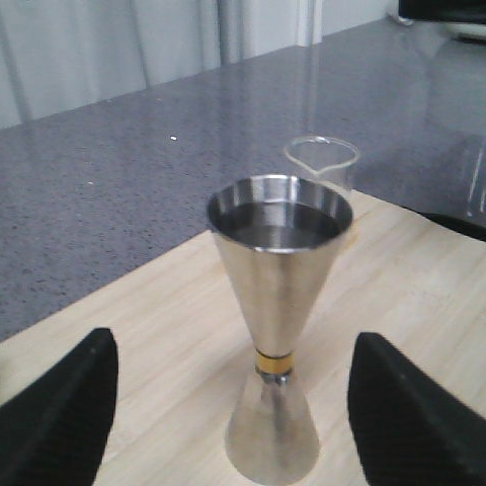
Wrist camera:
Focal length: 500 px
1. Is the gripper pointing at the jigger at (277, 294) tightly enough, meaning within 0.03 metres?
Yep
2. Distance of the jigger at (277, 294) from the lens?
0.155 metres
